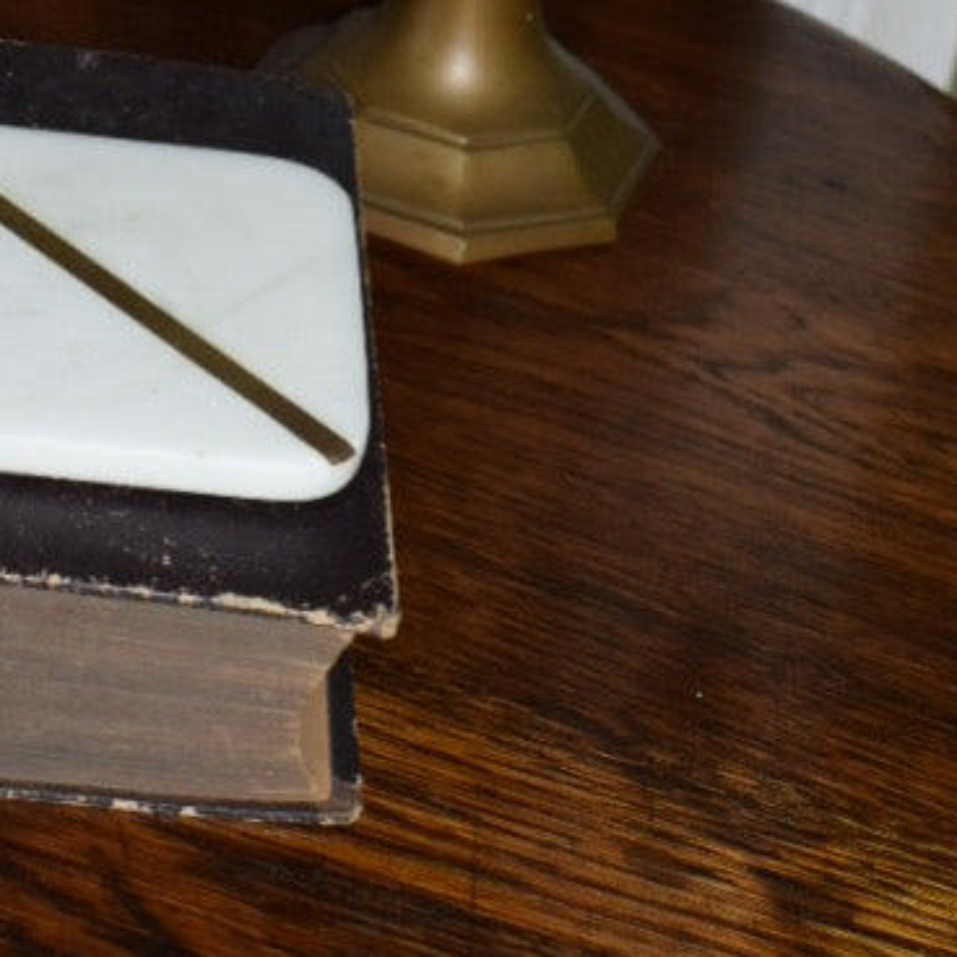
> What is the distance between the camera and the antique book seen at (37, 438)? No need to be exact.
85 centimeters
